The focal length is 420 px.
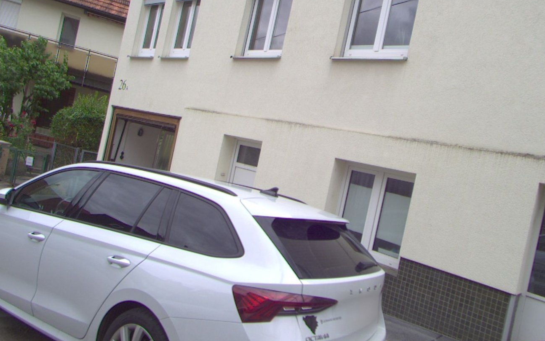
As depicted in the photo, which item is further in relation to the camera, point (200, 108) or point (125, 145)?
point (125, 145)

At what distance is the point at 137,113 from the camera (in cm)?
996

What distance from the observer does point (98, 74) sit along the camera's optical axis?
1824 cm

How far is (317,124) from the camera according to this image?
636 centimetres

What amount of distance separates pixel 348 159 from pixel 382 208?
807 millimetres

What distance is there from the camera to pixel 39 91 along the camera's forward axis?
1556 centimetres

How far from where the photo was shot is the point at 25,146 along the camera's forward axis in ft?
51.9

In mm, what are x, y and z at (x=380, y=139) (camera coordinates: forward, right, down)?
(5545, 1463, -404)

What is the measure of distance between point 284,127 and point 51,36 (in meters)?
16.5

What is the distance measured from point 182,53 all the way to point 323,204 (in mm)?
5181

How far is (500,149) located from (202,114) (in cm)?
545

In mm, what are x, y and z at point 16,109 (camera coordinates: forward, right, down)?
(18984, -11087, -2552)

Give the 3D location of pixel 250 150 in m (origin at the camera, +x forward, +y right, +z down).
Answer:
(7.75, -0.39, -0.36)

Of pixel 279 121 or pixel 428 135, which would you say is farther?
pixel 279 121

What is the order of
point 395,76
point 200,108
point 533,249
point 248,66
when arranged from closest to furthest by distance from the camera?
point 533,249, point 395,76, point 248,66, point 200,108

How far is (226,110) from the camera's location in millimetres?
7802

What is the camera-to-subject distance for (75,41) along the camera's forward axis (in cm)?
1931

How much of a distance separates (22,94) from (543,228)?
66.8ft

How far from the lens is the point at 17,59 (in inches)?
618

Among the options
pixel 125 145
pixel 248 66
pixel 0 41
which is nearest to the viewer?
pixel 248 66

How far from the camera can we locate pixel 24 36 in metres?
18.8

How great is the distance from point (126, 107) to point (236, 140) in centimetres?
385

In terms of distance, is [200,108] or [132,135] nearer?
[200,108]
